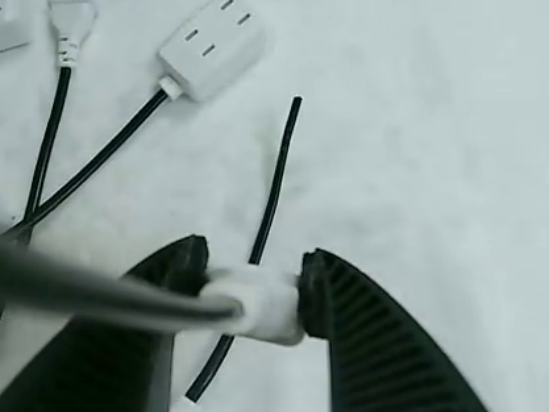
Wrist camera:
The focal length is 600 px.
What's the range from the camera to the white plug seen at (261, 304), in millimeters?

~126 millimetres

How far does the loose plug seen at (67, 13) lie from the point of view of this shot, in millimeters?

~287 millimetres

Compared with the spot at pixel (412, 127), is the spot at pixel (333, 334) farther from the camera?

no

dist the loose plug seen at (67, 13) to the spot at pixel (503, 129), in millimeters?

~210 millimetres

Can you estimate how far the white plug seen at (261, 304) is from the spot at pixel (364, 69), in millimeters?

~175 millimetres

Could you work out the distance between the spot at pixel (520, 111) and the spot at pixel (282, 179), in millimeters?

~106 millimetres

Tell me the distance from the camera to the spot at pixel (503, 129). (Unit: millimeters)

~257 millimetres

